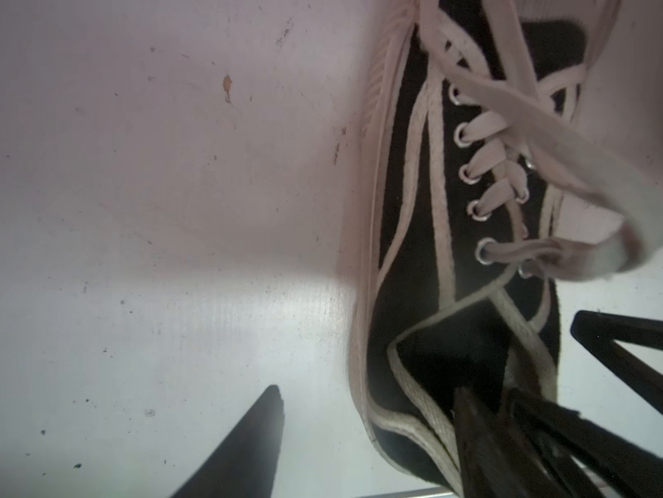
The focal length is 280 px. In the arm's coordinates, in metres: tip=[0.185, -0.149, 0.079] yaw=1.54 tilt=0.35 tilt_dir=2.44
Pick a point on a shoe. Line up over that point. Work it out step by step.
Shoe: pixel (475, 152)
Going straight down, the gripper lands at: (338, 313)
Offset right in the image ≈ 0.051 m
Offset up in the image ≈ 0.080 m
Image right, in the arm's axes = (cos(yaw), sin(yaw)) = (cos(1.54), sin(1.54)) = (0.031, 1.000)
Image up, in the arm's axes = (-sin(yaw), cos(yaw)) = (-1.000, 0.031)
Move = offset right · image right + offset up · image up = 0.051 · (0.031, 1.000) + 0.080 · (-1.000, 0.031) = (-0.078, 0.053) m
New position = tip + move = (0.185, -0.149) + (-0.078, 0.053) = (0.107, -0.096) m
Distance to move = √((-0.078)² + 0.053²) = 0.094 m
Lined up before the move (within 0.02 m)? 0.094 ≥ 0.02, so no
